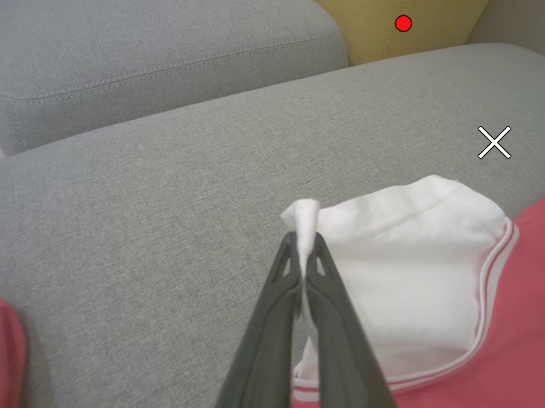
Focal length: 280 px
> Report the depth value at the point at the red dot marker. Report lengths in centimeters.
48.3 cm
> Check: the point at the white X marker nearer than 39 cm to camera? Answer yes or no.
yes
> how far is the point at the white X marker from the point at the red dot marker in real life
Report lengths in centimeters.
35.0 cm
